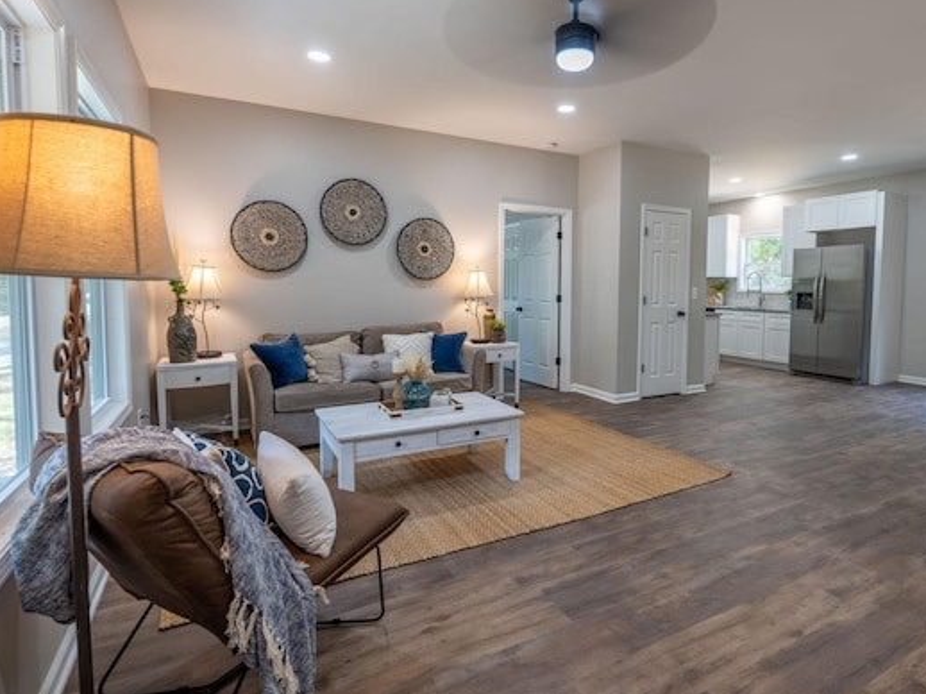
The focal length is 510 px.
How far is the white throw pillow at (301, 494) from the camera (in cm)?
163.0
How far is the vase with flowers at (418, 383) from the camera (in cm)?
310.4
